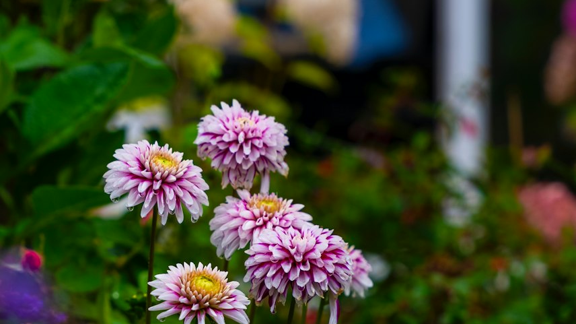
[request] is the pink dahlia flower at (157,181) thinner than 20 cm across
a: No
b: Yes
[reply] b: Yes
